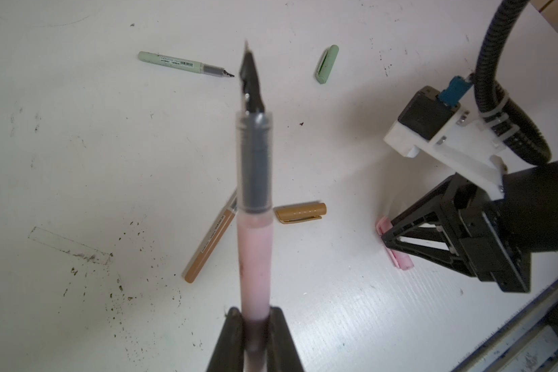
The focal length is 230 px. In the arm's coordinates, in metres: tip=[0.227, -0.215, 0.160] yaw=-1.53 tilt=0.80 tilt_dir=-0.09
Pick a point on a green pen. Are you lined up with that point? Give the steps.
Green pen: at (174, 62)
Going straight down, the gripper lands at: (256, 319)
Offset right in the image ≈ -0.086 m
Offset up in the image ≈ 0.255 m
Image right, in the arm's axes = (cos(yaw), sin(yaw)) = (cos(-1.53), sin(-1.53)) = (0.041, -0.999)
Image up, in the arm's axes = (-sin(yaw), cos(yaw)) = (0.999, 0.041)
Move = offset right × image right + offset up × image up = -0.086 × (0.041, -0.999) + 0.255 × (0.999, 0.041) = (0.251, 0.096) m
New position = tip + move = (0.227, -0.215) + (0.251, 0.096) = (0.478, -0.119) m
Length of the move = √(0.251² + 0.096²) = 0.269 m
Lined up (within 0.02 m)? 0.269 ≥ 0.02, so no
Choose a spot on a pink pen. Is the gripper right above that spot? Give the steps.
Pink pen: at (255, 217)
Going straight down, the gripper lands at: (256, 319)
Offset right in the image ≈ -0.005 m
Offset up in the image ≈ 0.033 m
Image right, in the arm's axes = (cos(yaw), sin(yaw)) = (cos(-1.53), sin(-1.53)) = (0.041, -0.999)
Image up, in the arm's axes = (-sin(yaw), cos(yaw)) = (0.999, 0.041)
Move = offset right × image right + offset up × image up = -0.005 × (0.041, -0.999) + 0.033 × (0.999, 0.041) = (0.033, 0.006) m
New position = tip + move = (0.227, -0.215) + (0.033, 0.006) = (0.260, -0.209) m
Length of the move = √(0.033² + 0.006²) = 0.034 m
Lined up (within 0.02 m)? 0.034 ≥ 0.02, so no
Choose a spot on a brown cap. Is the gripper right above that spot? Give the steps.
Brown cap: at (302, 212)
Going straight down, the gripper lands at: (256, 319)
Offset right in the image ≈ 0.069 m
Offset up in the image ≈ 0.075 m
Image right, in the arm's axes = (cos(yaw), sin(yaw)) = (cos(-1.53), sin(-1.53)) = (0.041, -0.999)
Image up, in the arm's axes = (-sin(yaw), cos(yaw)) = (0.999, 0.041)
Move = offset right × image right + offset up × image up = 0.069 × (0.041, -0.999) + 0.075 × (0.999, 0.041) = (0.078, -0.066) m
New position = tip + move = (0.227, -0.215) + (0.078, -0.066) = (0.305, -0.281) m
Length of the move = √(0.078² + (-0.066)²) = 0.102 m
Lined up (within 0.02 m)? 0.102 ≥ 0.02, so no
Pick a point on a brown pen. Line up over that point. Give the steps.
Brown pen: at (221, 224)
Going straight down, the gripper lands at: (256, 319)
Offset right in the image ≈ -0.018 m
Offset up in the image ≈ 0.064 m
Image right, in the arm's axes = (cos(yaw), sin(yaw)) = (cos(-1.53), sin(-1.53)) = (0.041, -0.999)
Image up, in the arm's axes = (-sin(yaw), cos(yaw)) = (0.999, 0.041)
Move = offset right × image right + offset up × image up = -0.018 × (0.041, -0.999) + 0.064 × (0.999, 0.041) = (0.063, 0.021) m
New position = tip + move = (0.227, -0.215) + (0.063, 0.021) = (0.290, -0.194) m
Length of the move = √(0.063² + 0.021²) = 0.066 m
Lined up before the move (within 0.02 m)? 0.066 ≥ 0.02, so no
